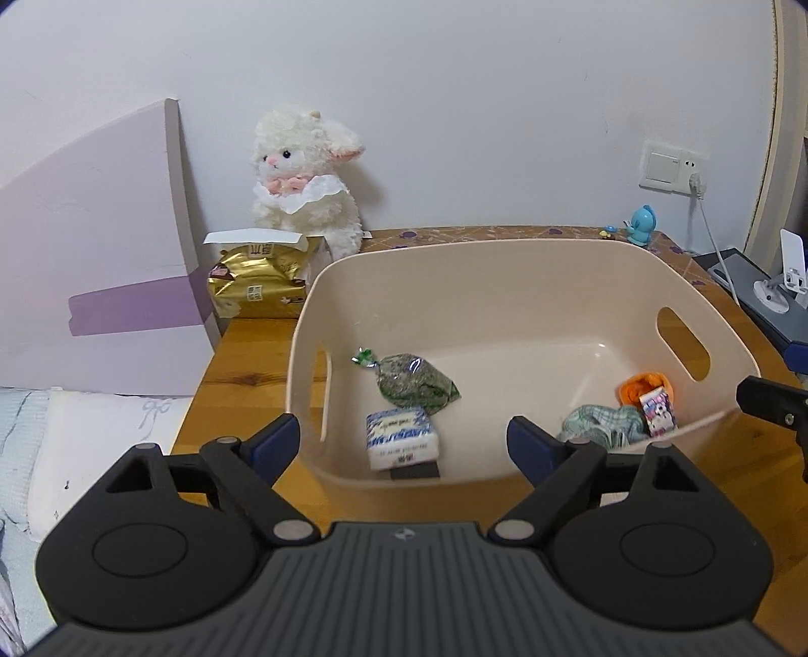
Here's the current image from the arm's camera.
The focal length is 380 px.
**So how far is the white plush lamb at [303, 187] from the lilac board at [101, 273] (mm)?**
441

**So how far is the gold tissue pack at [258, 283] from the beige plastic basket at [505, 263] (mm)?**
278

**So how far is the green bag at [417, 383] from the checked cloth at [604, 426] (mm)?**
153

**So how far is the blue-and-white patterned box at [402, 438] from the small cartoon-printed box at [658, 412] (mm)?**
197

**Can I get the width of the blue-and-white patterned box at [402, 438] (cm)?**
4.7

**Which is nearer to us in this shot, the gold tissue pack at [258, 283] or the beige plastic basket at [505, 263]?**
beige plastic basket

